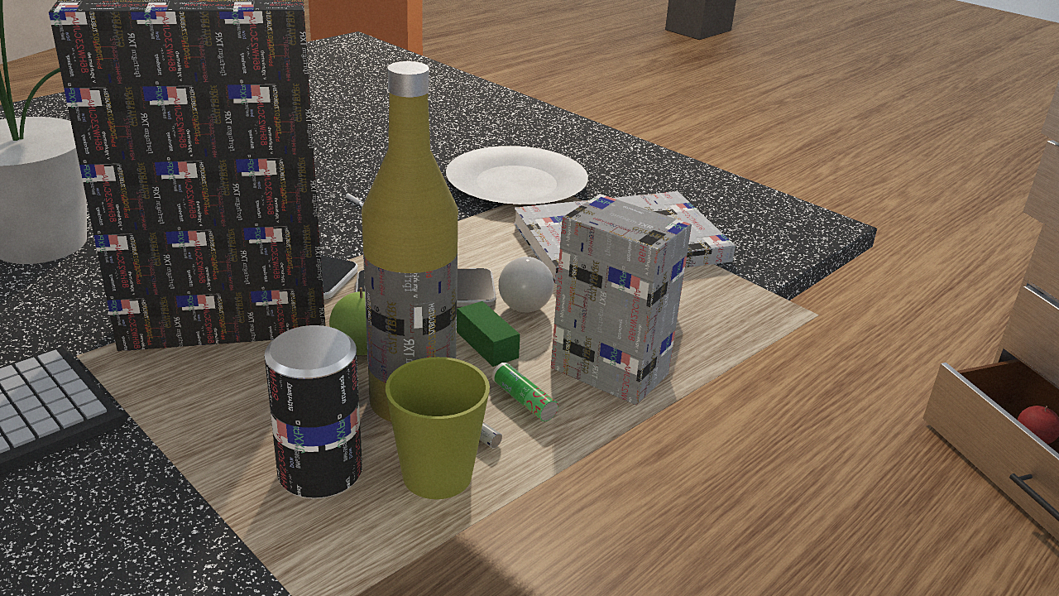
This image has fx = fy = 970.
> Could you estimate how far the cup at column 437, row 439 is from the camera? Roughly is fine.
71 cm
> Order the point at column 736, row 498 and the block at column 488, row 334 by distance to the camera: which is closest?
The block at column 488, row 334
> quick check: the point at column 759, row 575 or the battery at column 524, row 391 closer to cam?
The battery at column 524, row 391
